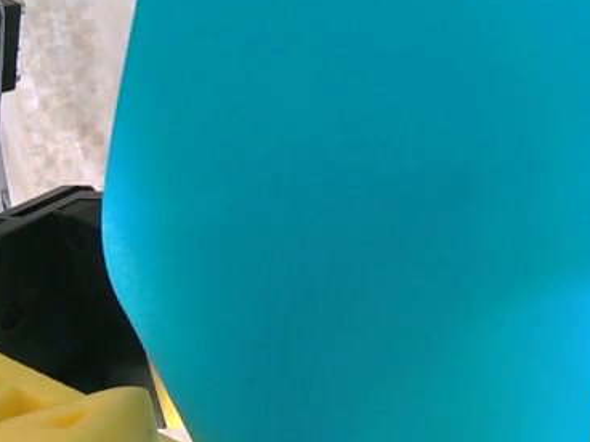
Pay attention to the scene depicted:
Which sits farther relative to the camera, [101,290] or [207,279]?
[101,290]

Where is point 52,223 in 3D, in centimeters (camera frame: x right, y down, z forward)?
(-5.8, 0.0, 15.9)

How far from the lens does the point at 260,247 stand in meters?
0.100

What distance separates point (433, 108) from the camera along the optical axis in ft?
0.285

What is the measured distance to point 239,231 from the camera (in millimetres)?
100

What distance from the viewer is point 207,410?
111mm

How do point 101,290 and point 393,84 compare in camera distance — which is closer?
point 393,84

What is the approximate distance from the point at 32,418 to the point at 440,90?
6.8 cm

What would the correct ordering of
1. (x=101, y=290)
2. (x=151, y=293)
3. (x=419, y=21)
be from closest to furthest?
(x=419, y=21) < (x=151, y=293) < (x=101, y=290)

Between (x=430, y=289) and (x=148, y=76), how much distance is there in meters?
0.054

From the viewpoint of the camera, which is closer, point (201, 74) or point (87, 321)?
point (201, 74)

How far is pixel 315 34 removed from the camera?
0.292 ft

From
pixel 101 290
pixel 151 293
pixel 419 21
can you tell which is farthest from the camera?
pixel 101 290

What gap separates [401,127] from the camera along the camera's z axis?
89mm

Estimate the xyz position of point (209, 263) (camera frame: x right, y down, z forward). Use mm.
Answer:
(-13, 7, 103)

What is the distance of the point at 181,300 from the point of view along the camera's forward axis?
0.106 metres

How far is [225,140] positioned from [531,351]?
0.056 m

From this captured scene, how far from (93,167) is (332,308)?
0.242 meters

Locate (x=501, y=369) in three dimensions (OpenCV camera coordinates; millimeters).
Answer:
(32, 23, 96)

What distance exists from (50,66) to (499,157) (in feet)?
1.014

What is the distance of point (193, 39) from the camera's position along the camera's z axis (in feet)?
0.311

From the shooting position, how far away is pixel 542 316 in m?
0.091
